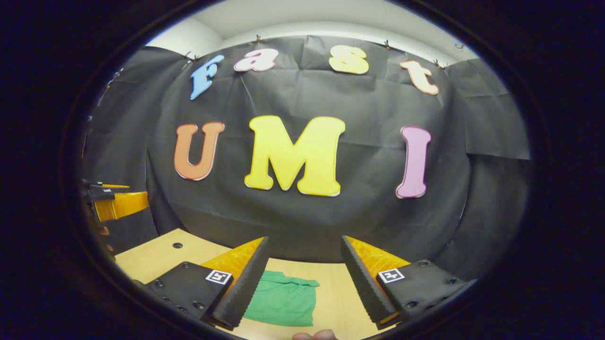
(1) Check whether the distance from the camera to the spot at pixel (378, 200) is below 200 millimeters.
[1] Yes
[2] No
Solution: 2
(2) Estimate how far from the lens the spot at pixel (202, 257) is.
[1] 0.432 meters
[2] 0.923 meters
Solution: 1
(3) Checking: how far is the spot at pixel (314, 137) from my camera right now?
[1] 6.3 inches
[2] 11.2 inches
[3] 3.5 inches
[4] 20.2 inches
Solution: 4
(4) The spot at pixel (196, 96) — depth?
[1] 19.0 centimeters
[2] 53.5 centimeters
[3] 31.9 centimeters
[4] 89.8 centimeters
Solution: 2
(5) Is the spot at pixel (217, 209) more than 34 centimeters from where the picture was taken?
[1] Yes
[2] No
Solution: 1
